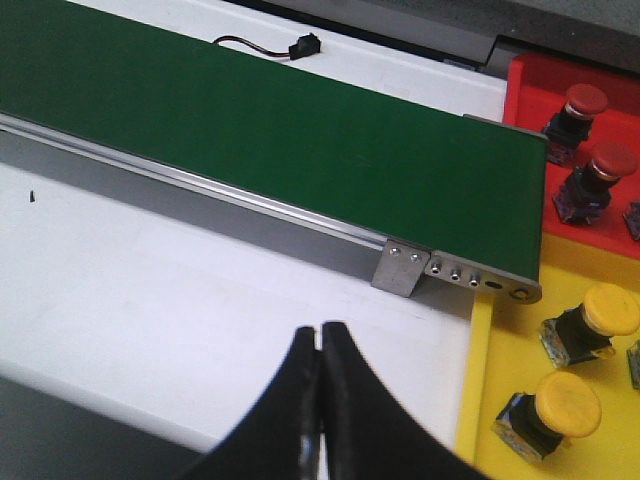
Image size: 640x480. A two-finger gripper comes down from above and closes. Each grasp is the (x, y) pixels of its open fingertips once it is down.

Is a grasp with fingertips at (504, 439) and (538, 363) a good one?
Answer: Yes

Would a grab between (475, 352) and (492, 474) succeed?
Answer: No

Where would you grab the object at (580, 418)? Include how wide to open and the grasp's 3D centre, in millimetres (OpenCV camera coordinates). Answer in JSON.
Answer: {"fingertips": [[517, 372], [579, 462]], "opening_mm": 60, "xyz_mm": [146, 119, 315]}

